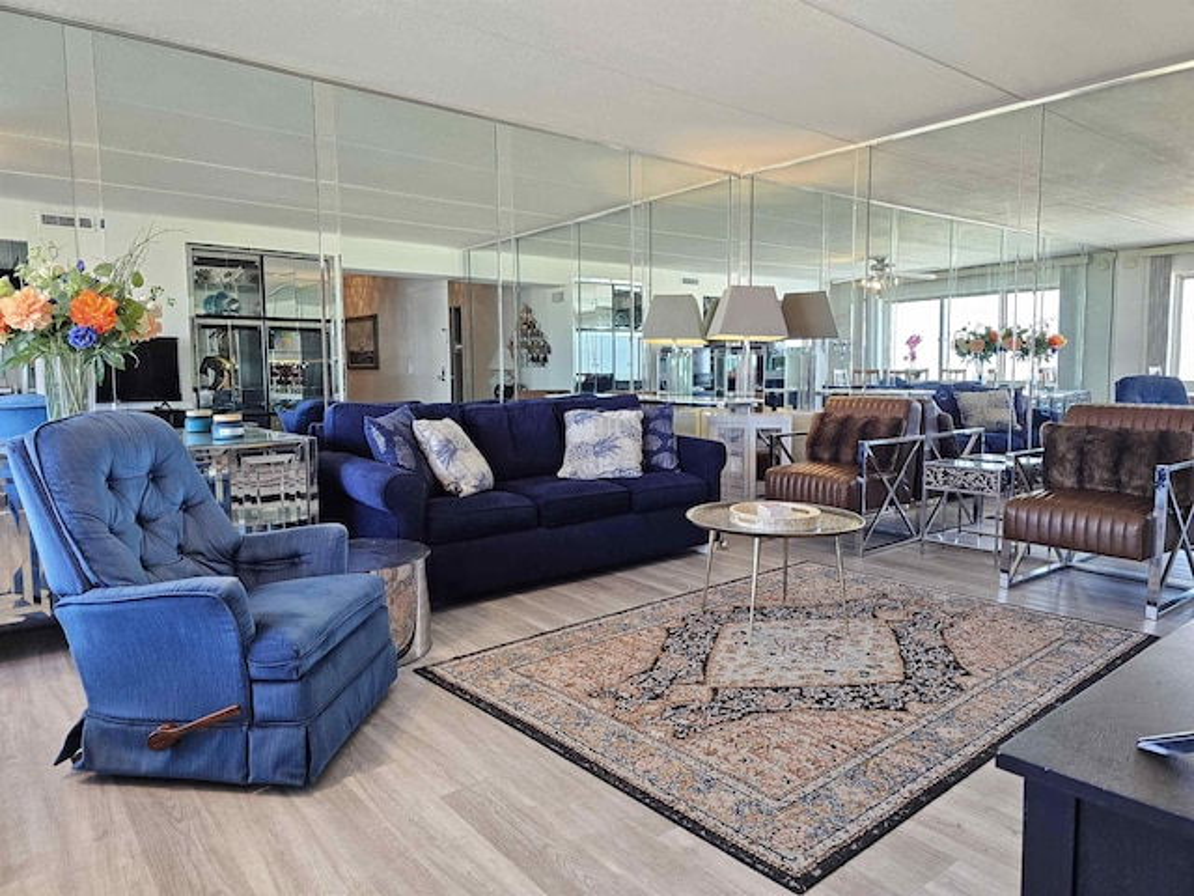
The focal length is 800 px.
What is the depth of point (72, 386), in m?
3.094
